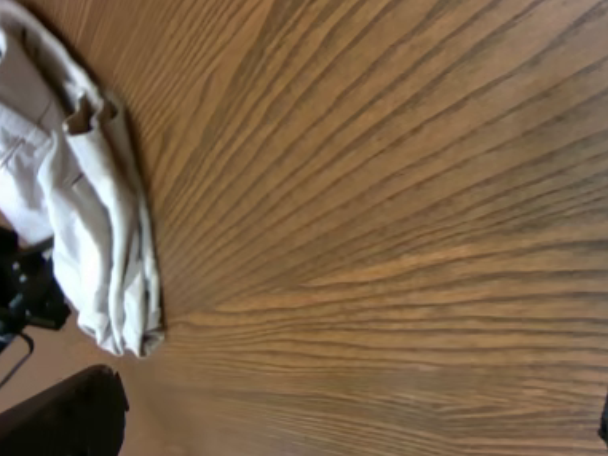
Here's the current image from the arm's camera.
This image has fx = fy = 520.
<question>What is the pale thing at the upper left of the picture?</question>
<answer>It is a crumpled, folded piece of white or light grey cloth.</answer>
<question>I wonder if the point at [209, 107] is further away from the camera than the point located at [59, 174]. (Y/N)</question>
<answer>N.</answer>
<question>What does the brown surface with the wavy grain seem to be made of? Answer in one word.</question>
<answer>Wood</answer>
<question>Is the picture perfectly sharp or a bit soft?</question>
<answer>A bit soft</answer>
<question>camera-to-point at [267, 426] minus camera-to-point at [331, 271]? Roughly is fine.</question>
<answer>16 cm.</answer>
